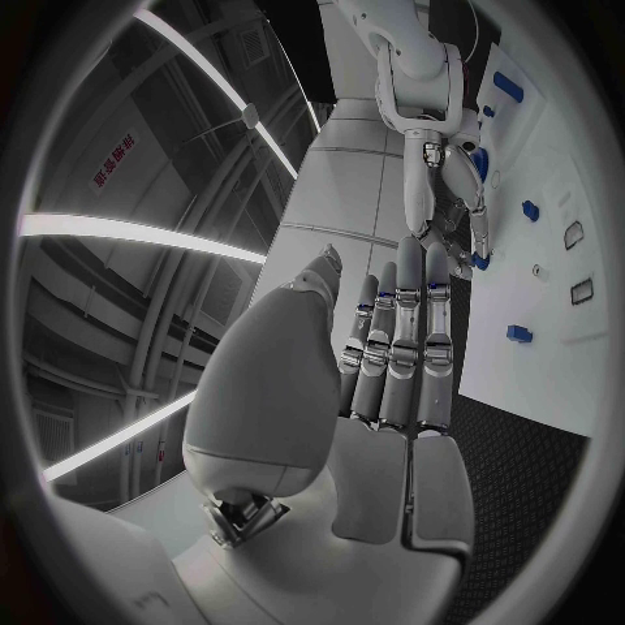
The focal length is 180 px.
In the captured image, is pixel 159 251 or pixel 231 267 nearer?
pixel 159 251

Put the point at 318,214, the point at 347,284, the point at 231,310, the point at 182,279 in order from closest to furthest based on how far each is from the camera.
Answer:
1. the point at 347,284
2. the point at 318,214
3. the point at 182,279
4. the point at 231,310

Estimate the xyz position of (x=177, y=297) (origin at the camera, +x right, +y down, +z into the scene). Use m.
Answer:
(-1.556, -0.137, 1.639)

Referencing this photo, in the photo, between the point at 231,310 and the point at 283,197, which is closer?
the point at 231,310

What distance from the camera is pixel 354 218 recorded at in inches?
50.03

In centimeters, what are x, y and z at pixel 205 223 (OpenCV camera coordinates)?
(-134.4, -87.1, 180.6)

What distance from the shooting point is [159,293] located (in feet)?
4.495

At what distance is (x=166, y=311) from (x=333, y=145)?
2.351 meters

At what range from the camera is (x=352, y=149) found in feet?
4.983

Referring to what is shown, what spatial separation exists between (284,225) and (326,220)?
0.360 metres

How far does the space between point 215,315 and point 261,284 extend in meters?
1.869

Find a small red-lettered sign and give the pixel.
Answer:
(113, 164)

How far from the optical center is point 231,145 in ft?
6.537

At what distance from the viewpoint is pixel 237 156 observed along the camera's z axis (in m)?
1.871

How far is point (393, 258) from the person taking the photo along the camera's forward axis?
43.20 inches

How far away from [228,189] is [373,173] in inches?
69.24

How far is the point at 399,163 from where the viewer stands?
131.4 cm

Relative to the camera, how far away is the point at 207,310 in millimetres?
2511
